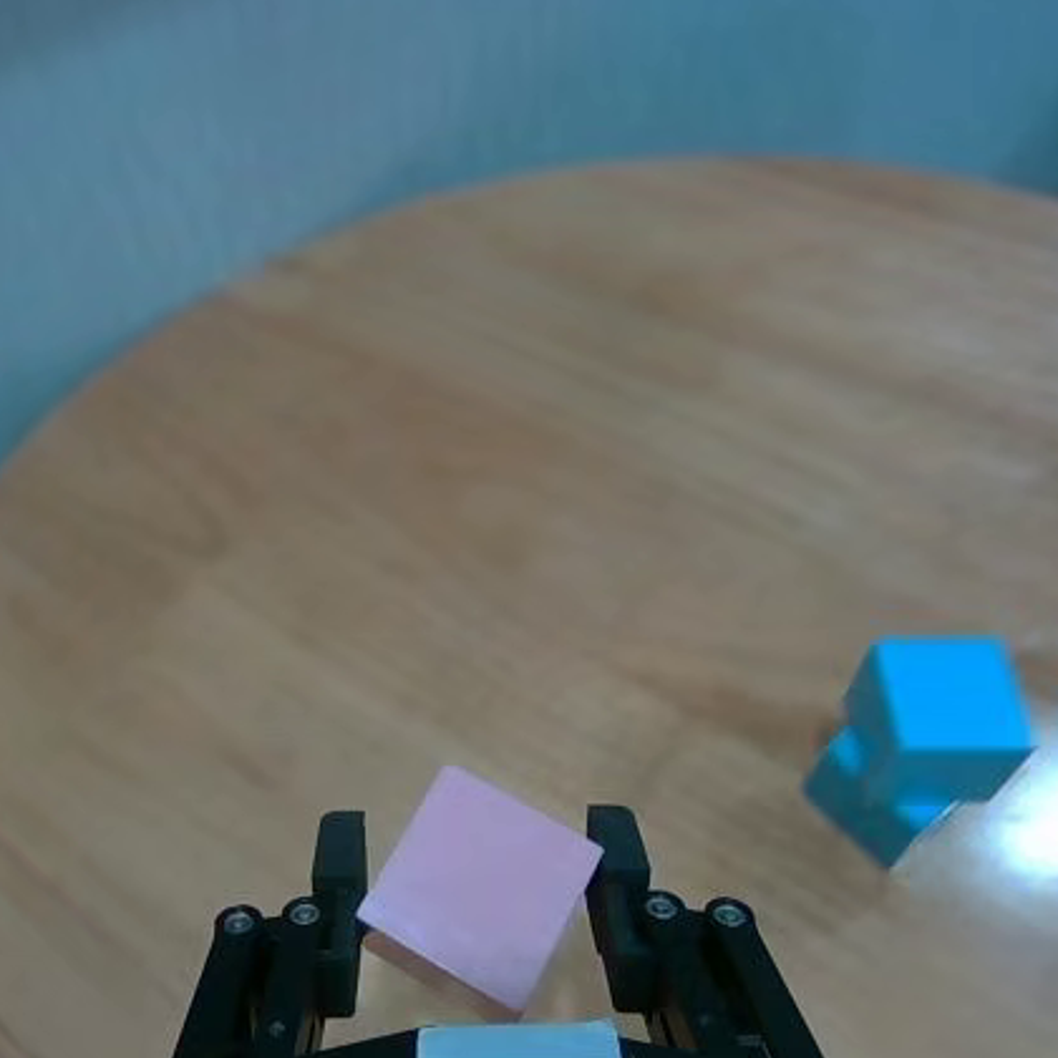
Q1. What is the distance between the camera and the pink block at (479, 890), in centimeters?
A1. 15.8

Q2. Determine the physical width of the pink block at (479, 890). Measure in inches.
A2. 1.2

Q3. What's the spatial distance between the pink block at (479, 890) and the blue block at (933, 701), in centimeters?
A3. 13.4

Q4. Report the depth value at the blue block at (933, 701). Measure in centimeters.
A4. 23.0

